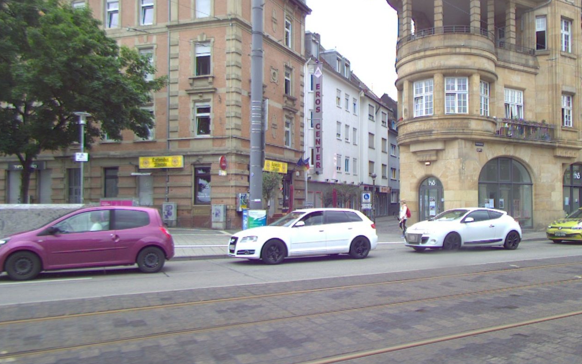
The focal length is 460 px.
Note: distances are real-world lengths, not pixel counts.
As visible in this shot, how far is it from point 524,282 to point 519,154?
17.7 meters

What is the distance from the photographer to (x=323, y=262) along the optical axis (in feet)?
35.4

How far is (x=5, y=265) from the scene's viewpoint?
943 centimetres

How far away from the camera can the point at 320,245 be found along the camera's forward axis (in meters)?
12.2

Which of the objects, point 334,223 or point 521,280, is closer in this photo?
point 521,280

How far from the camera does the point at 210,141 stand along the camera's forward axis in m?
27.9

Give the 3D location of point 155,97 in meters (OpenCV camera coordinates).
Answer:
(-8.33, -5.03, 29.36)

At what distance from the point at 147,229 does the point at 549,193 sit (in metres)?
21.9

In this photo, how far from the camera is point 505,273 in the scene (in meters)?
8.32

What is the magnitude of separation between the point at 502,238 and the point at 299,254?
6953 mm

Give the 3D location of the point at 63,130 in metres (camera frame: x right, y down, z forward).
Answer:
(-10.82, -2.35, 23.02)

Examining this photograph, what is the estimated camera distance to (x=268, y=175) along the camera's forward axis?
84.2 ft

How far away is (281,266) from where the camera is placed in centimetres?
1011

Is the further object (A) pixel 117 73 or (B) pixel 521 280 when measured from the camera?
(A) pixel 117 73

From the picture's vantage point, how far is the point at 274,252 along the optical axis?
1163 centimetres

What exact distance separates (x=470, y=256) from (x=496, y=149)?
41.5ft

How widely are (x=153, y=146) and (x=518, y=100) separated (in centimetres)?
2152

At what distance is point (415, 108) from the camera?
2549 centimetres

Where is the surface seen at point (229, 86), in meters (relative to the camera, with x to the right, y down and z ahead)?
(-3.57, -5.40, 27.57)

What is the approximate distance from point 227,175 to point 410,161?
10.8 metres

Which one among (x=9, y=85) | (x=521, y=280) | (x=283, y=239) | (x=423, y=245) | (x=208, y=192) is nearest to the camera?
(x=521, y=280)

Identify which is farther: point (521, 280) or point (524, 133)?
point (524, 133)

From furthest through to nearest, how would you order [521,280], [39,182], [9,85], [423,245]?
[39,182] → [9,85] → [423,245] → [521,280]
